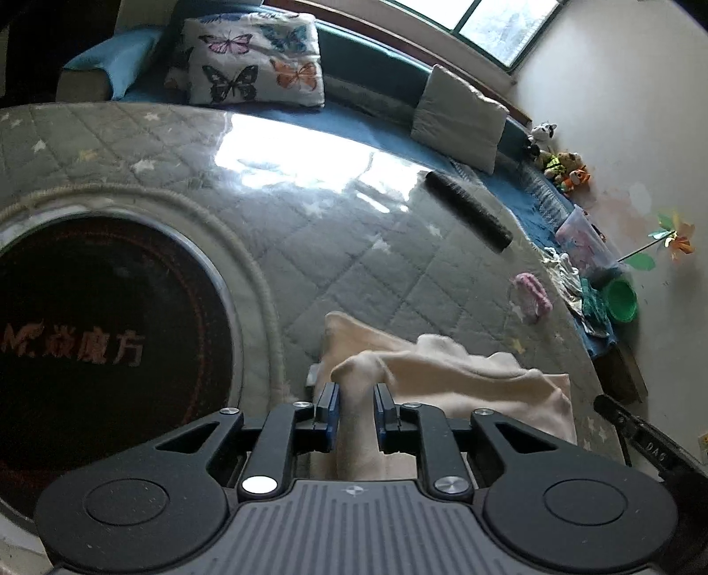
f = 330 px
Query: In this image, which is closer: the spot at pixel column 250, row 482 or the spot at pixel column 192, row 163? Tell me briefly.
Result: I'd say the spot at pixel column 250, row 482.
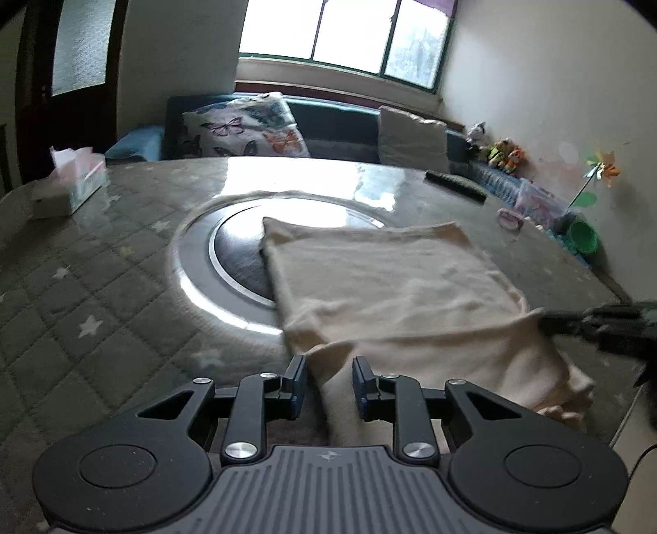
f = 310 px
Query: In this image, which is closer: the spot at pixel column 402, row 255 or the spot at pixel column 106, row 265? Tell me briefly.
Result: I'd say the spot at pixel column 106, row 265.
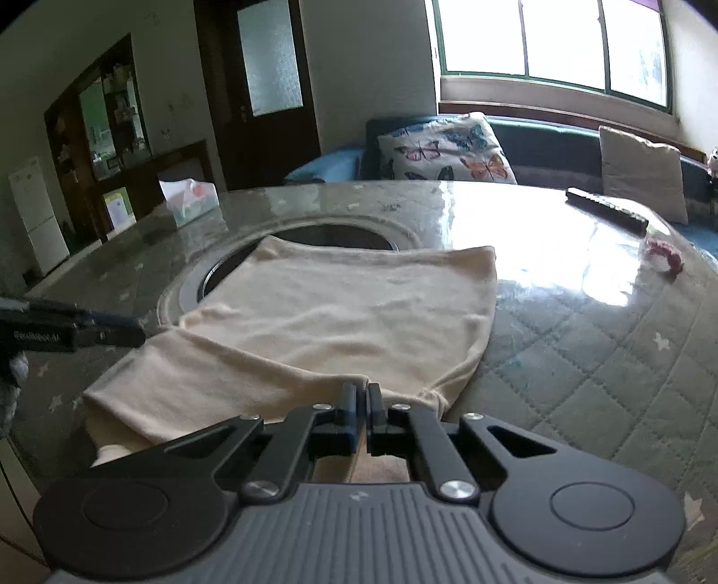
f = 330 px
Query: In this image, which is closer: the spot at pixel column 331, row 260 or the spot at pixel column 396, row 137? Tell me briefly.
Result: I'd say the spot at pixel column 331, row 260.
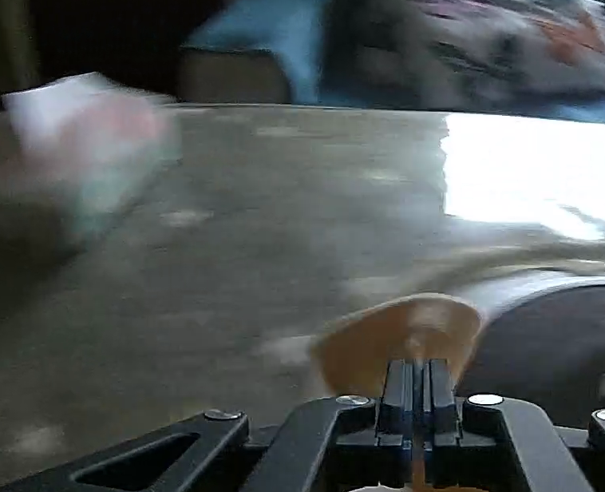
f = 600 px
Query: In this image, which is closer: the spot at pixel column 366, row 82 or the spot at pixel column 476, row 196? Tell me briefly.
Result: I'd say the spot at pixel column 476, row 196.
